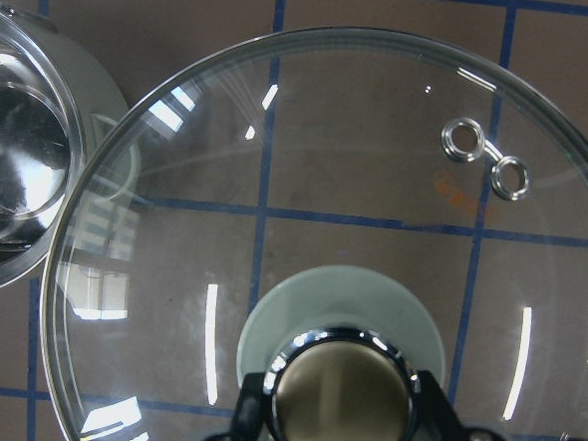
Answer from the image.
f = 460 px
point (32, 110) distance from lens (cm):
44.7
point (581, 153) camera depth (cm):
19.0
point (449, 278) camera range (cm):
46.7
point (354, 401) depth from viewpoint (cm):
13.4
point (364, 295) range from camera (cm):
16.1
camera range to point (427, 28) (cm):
47.0
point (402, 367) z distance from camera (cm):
13.6
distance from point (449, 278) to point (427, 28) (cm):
25.8
